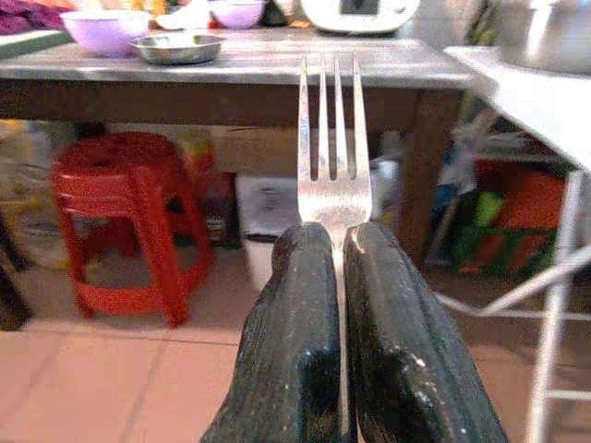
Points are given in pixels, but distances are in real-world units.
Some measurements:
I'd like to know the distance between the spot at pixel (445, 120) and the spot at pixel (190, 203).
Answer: ~29.7 in.
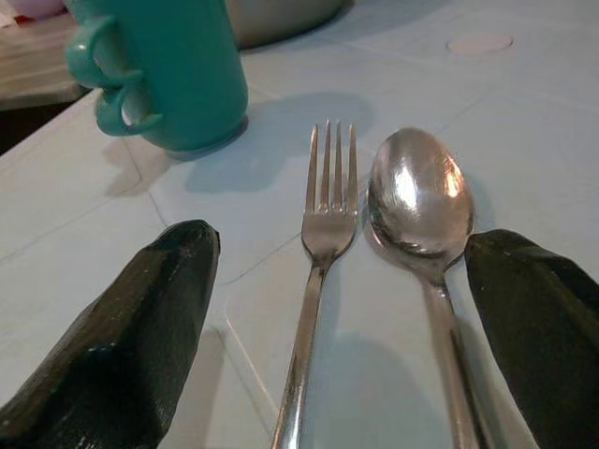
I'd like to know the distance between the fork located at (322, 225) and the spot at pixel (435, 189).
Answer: ~1.9 in.
